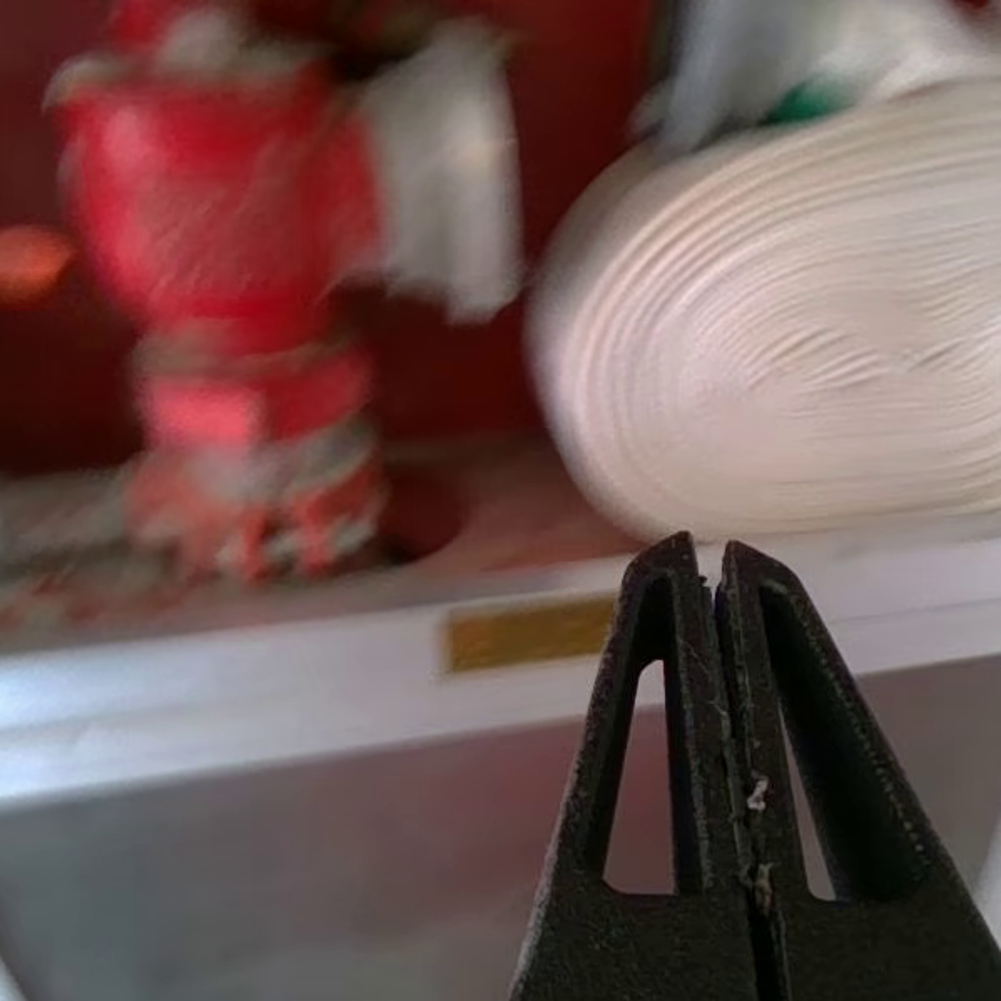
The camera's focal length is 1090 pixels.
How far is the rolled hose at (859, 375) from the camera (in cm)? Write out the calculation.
Actual size ≈ 18.2 cm
Endpoints: (834, 114), (874, 518)
Apparent size = sqrt((874 - 834)^2 + (518 - 114)^2) = 406 px
Depth = focal length * actual size / apparent size = 1090 * 18.2 / 406 = 48.9 cm
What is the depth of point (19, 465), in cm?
50.9
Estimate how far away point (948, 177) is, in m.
0.44
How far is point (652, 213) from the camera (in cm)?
43.0
